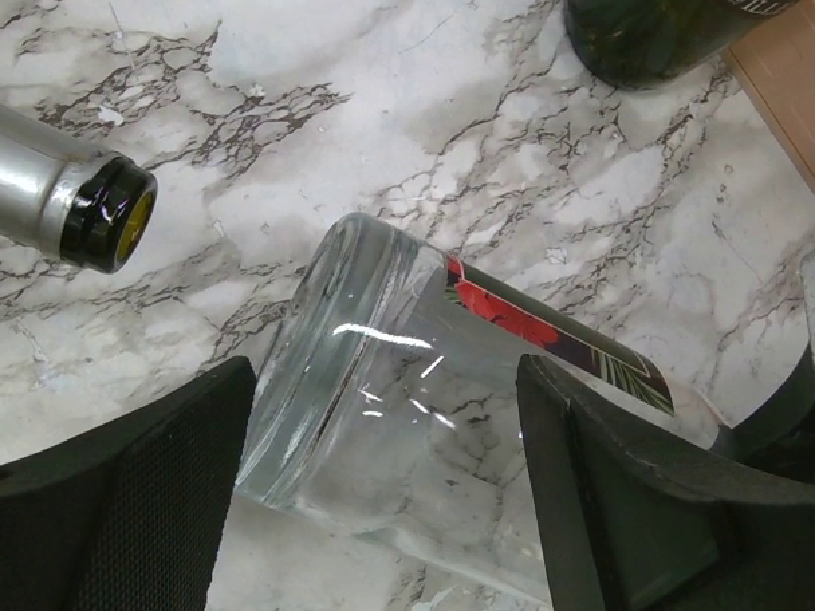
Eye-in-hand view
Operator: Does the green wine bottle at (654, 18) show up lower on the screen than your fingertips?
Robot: No.
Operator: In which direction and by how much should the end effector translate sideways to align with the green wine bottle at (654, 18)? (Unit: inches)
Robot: Should be 4.4 inches to the right.
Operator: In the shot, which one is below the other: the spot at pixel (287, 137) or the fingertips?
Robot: In the shot, the fingertips are below the spot at pixel (287, 137).
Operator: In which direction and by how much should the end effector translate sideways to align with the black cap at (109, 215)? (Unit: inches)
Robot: Should be 2.4 inches to the left.
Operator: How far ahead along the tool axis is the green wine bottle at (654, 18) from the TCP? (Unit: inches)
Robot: About 6.4 inches along the axis.
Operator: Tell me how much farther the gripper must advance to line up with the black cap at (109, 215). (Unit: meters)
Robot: Around 0.017 meters forward.
